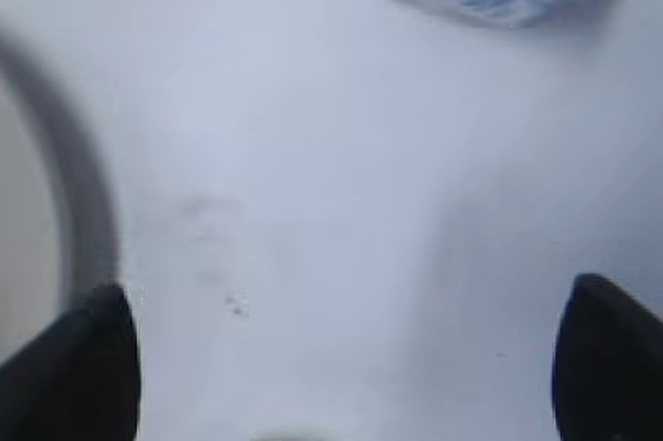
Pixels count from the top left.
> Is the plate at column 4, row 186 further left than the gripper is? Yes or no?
Yes.
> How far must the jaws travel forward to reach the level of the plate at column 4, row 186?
~187 mm.
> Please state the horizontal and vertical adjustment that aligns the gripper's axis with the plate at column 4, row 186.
Left: 131 mm; down: 58 mm.
